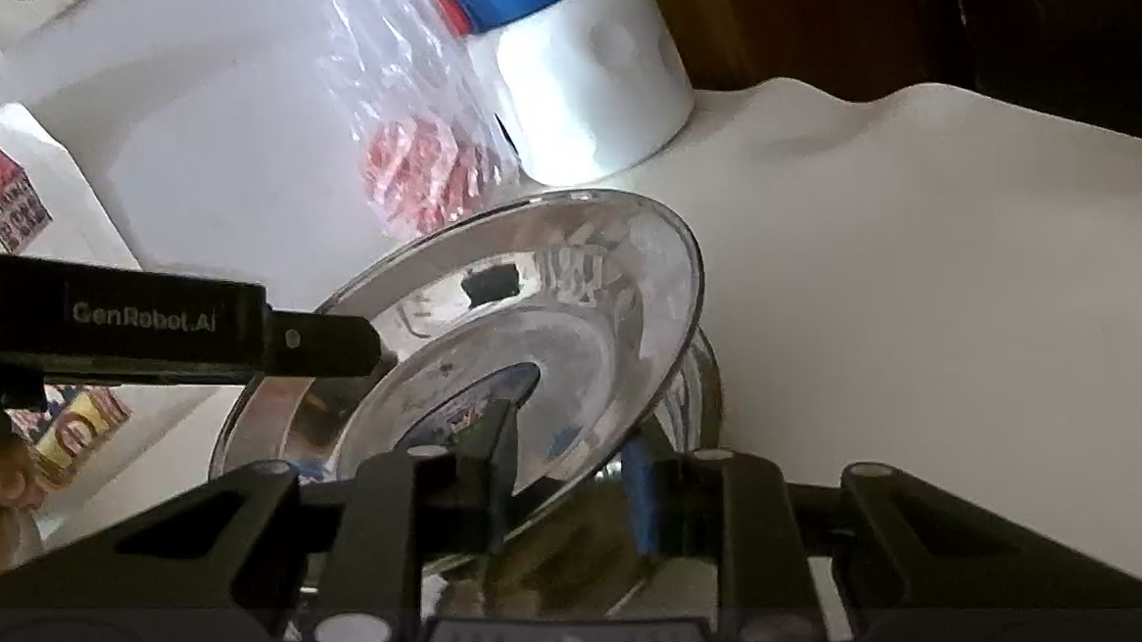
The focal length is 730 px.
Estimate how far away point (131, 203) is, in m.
0.379
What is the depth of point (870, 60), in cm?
51.7
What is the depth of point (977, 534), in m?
0.068
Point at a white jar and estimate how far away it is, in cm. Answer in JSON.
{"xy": [588, 81], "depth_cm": 37.6}
